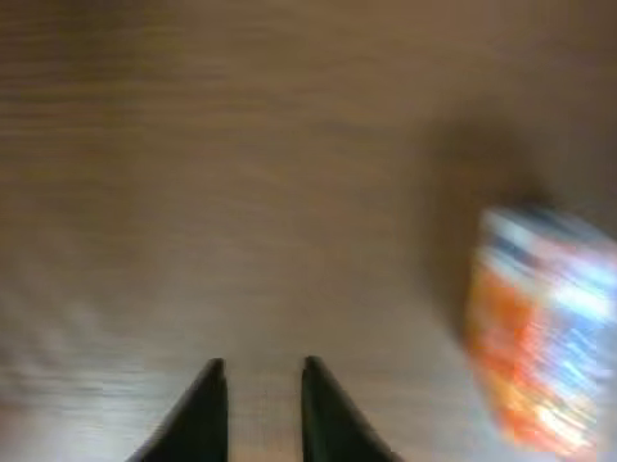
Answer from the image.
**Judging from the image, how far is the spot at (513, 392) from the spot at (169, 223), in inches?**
6.6 inches.

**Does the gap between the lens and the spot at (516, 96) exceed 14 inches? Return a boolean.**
False

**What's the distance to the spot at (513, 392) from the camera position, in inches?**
6.8 inches.

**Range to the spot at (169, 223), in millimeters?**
204 millimeters.

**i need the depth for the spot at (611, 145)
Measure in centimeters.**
17.2 centimeters.

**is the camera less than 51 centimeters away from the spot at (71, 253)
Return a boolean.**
True

